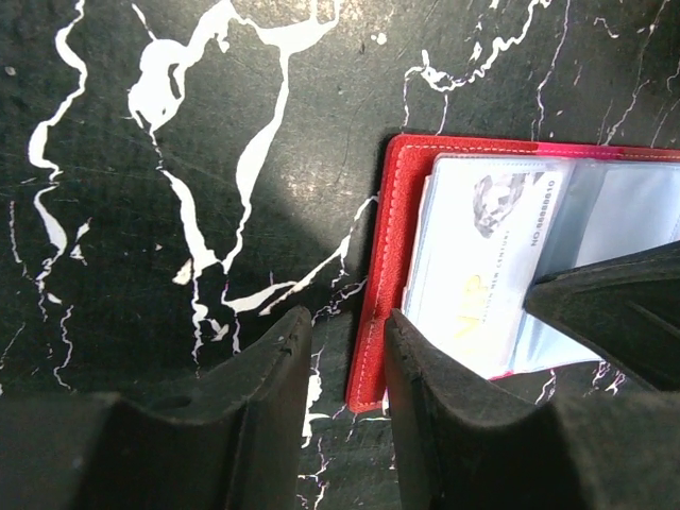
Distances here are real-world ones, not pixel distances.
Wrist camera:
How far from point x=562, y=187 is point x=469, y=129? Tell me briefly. Around 0.045m, point to point.
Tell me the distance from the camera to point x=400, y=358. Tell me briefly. Roughly 0.099m.
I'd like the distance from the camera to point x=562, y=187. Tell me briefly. Roughly 0.161m from the viewpoint.
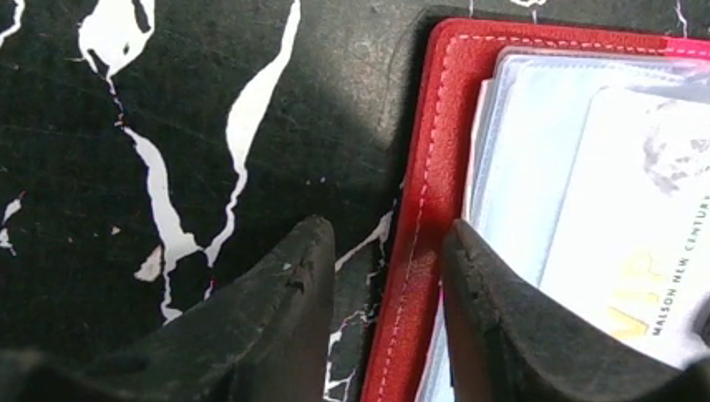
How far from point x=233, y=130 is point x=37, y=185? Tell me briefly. Around 0.035m, point to point.
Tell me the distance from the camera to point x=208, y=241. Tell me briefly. Roughly 0.145m.
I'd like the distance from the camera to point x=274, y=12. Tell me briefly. Roughly 0.128m from the viewpoint.
